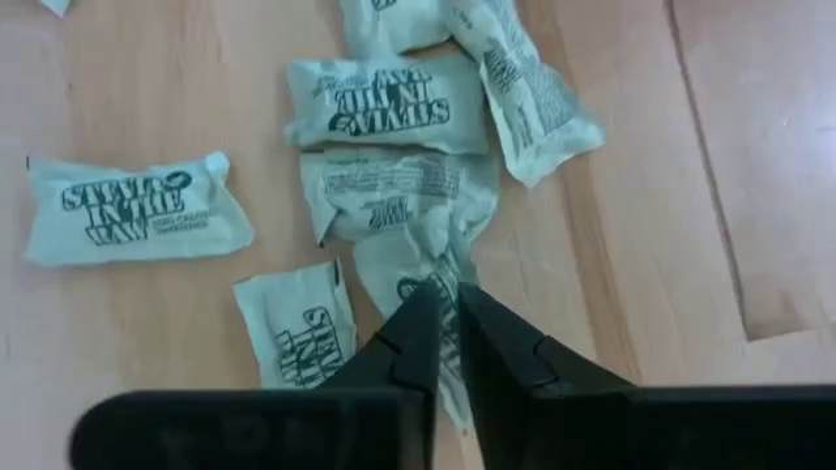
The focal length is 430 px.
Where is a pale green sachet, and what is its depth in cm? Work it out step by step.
Location: (161, 213)
Edge pixels: (36, 213), (238, 206)
Span in pixels = sqrt((238 - 36)**2 + (213 - 206)**2) = 202 px
Actual span ~ 5.1 cm
Distance = focal length * actual span / span in pixels = 430 * 5.1 / 202 = 10.9 cm
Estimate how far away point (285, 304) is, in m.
0.12
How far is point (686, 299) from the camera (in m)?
0.12
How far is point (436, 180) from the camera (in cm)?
11.5
